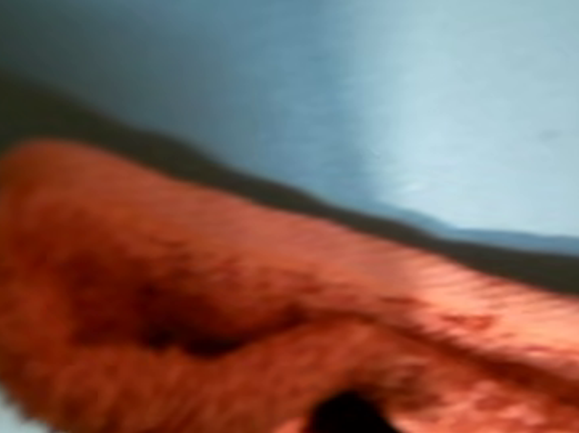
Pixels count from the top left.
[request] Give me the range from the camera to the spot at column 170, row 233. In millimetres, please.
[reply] 62 millimetres
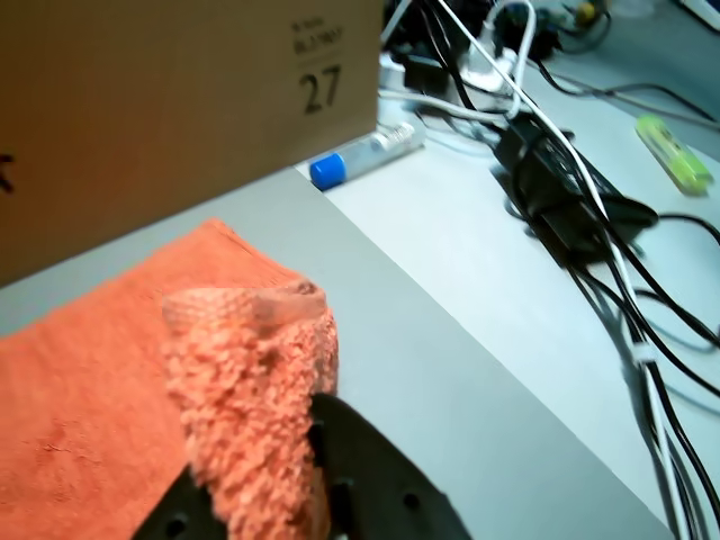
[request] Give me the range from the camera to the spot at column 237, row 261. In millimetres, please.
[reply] 316 millimetres
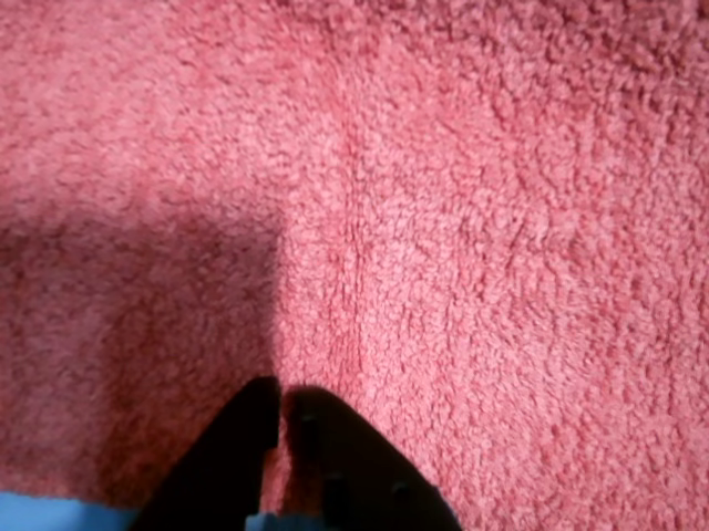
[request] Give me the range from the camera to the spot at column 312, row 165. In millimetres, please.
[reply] 67 millimetres
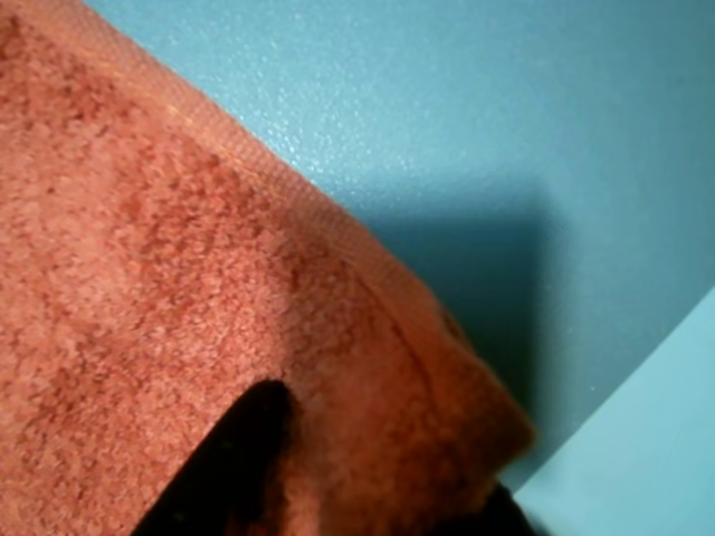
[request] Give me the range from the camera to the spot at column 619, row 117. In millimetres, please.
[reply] 63 millimetres
